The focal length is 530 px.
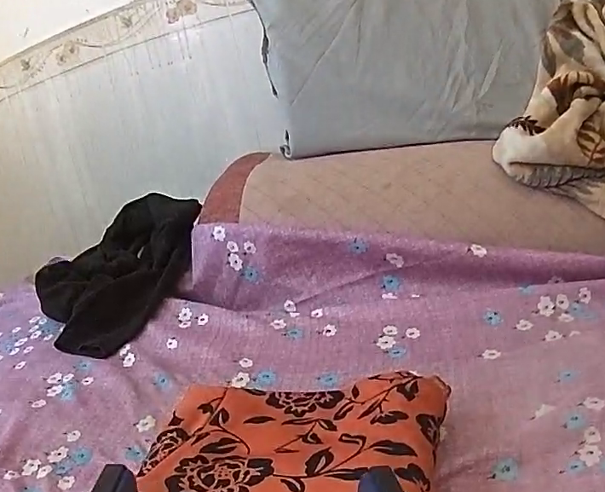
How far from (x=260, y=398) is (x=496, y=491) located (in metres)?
0.225

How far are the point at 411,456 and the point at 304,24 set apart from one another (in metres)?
0.746

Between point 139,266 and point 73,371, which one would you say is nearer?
point 73,371

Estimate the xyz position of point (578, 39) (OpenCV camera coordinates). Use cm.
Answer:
(43.8, -34.1, 70.5)

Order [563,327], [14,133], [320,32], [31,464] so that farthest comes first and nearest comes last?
[14,133] > [320,32] > [563,327] > [31,464]

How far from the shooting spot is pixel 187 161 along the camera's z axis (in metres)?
1.109

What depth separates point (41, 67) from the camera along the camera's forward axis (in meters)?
1.102

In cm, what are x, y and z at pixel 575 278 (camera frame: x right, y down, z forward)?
(37.0, 3.0, 64.1)

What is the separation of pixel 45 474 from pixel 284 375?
287 millimetres

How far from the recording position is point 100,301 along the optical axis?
762 mm

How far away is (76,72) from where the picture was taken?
1.091 meters

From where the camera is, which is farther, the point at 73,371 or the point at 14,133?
the point at 14,133

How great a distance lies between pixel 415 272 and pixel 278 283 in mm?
205

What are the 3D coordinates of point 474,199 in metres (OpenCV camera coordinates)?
(0.243, -0.072, 0.718)

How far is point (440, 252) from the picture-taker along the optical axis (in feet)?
2.284

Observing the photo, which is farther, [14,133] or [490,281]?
[14,133]

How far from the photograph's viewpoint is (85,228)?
122.0 centimetres

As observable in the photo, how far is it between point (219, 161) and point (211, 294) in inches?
14.88

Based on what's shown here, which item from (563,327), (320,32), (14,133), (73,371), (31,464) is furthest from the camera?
(14,133)

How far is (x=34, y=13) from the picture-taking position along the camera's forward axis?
1.063 meters

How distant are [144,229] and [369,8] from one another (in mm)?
563

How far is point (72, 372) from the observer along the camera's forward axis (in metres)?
0.667

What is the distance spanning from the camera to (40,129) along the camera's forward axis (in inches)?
45.50
